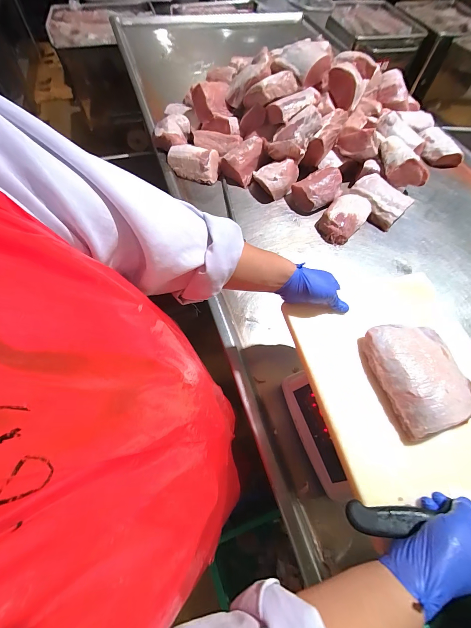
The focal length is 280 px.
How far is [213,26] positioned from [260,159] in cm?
144.5

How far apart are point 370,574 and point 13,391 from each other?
354 mm

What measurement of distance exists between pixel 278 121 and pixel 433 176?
63.1 centimetres

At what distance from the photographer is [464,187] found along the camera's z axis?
3.435 ft

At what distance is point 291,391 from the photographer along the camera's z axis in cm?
55.5

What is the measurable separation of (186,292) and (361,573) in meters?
0.376

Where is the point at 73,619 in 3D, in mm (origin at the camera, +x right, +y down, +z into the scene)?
(-83, 157, 143)

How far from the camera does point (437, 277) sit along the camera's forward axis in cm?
80.0

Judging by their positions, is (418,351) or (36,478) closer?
(36,478)

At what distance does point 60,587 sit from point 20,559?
2.9 centimetres

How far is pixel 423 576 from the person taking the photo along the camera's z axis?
0.262 m

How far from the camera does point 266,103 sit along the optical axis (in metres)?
0.899

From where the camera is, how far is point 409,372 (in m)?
0.406

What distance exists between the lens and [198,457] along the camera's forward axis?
0.892 feet

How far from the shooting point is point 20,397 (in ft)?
0.466

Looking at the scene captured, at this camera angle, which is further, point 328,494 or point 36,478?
point 328,494

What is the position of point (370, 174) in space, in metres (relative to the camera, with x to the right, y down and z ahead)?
(0.439, -0.453, 0.905)

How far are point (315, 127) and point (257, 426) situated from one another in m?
0.888

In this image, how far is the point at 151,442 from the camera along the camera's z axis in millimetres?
211

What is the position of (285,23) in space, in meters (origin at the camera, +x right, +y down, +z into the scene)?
(0.346, -1.994, 1.907)

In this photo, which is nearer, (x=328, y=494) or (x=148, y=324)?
(x=148, y=324)

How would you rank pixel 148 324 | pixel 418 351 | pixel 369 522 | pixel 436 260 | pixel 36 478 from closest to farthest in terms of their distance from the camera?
1. pixel 36 478
2. pixel 148 324
3. pixel 369 522
4. pixel 418 351
5. pixel 436 260

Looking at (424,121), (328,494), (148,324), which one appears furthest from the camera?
(424,121)
